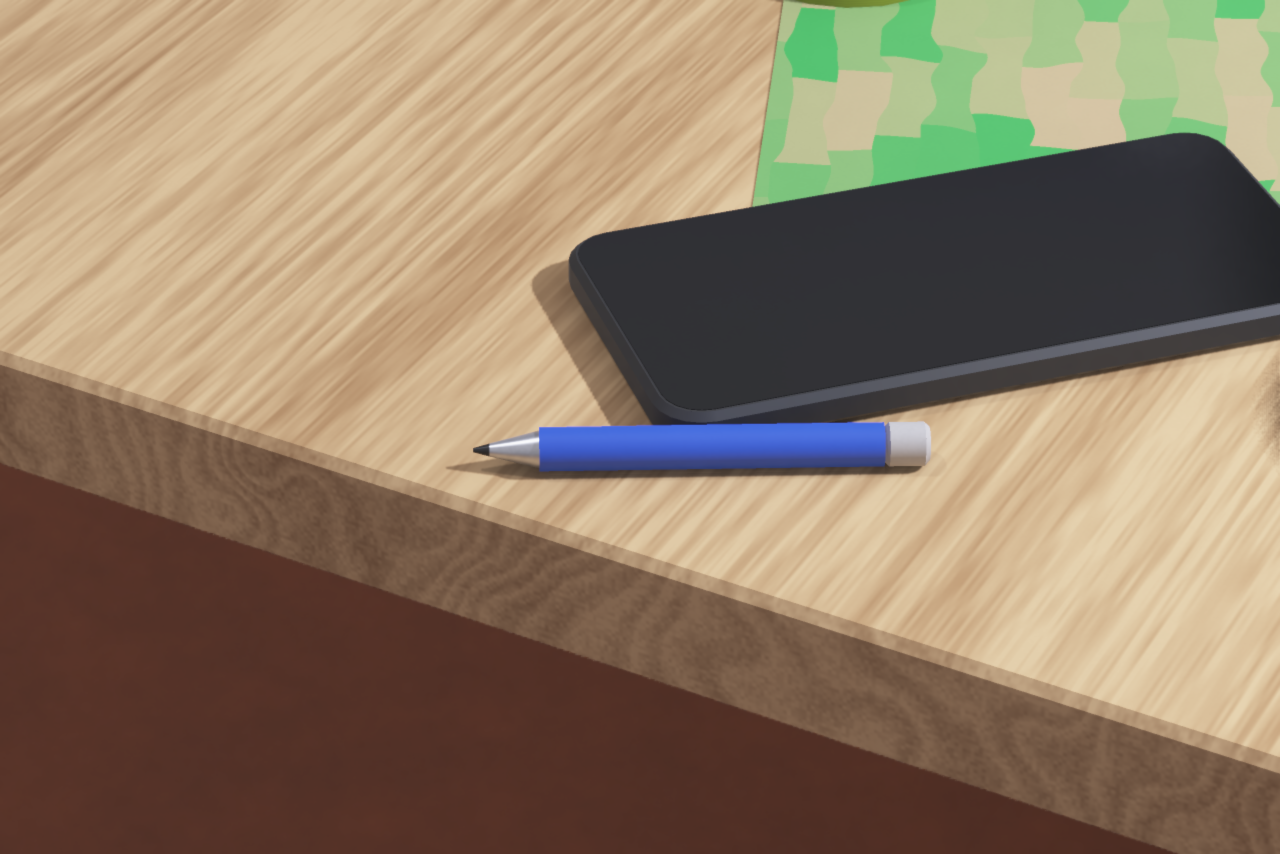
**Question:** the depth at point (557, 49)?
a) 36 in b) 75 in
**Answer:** a

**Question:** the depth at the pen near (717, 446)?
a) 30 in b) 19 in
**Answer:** a

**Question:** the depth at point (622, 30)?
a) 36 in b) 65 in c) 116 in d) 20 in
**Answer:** a

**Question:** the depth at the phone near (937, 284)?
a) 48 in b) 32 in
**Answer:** b

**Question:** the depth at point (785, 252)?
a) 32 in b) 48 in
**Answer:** a

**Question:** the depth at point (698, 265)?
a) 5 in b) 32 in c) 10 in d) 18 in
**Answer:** b

